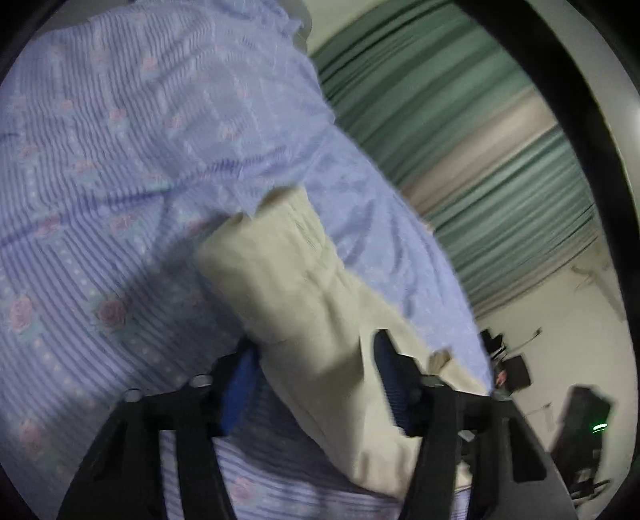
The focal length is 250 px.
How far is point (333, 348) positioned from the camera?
0.376 feet

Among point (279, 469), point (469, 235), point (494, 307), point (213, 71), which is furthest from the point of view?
point (494, 307)

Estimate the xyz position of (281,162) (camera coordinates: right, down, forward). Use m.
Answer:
(-0.043, -0.132, 0.277)

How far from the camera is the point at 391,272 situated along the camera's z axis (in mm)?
369

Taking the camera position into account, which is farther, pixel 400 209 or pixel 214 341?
pixel 400 209

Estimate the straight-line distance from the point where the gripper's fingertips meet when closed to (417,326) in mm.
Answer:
270

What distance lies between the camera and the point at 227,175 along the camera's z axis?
207 mm

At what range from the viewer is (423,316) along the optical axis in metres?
0.390

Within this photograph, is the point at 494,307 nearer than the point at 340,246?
No

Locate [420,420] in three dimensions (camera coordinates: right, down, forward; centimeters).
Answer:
(3.5, 5.0, 6.7)

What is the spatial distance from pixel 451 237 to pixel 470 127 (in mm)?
1077

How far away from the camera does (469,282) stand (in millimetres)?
2342

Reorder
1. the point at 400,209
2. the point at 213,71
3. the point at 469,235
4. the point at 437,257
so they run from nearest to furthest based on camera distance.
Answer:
the point at 213,71
the point at 400,209
the point at 437,257
the point at 469,235

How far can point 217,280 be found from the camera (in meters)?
0.100

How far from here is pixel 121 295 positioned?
0.101 metres

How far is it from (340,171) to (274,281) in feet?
1.369

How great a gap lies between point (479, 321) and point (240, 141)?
3310mm

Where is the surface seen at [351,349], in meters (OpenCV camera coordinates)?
(0.018, 0.039, 0.120)

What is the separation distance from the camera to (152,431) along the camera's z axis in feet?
0.178

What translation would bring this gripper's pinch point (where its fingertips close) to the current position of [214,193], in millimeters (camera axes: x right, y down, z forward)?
(-86, -100, 57)

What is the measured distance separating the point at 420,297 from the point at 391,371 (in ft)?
1.233

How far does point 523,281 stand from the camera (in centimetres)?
215.1

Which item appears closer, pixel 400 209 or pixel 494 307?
pixel 400 209

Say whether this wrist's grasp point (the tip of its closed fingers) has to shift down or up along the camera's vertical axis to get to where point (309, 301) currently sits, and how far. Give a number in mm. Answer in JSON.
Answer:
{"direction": "up", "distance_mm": 21}

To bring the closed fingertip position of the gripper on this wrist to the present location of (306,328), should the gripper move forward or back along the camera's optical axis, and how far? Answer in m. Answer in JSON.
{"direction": "back", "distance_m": 0.021}

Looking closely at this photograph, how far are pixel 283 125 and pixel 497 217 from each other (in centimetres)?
240.4

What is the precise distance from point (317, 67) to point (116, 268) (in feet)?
7.304
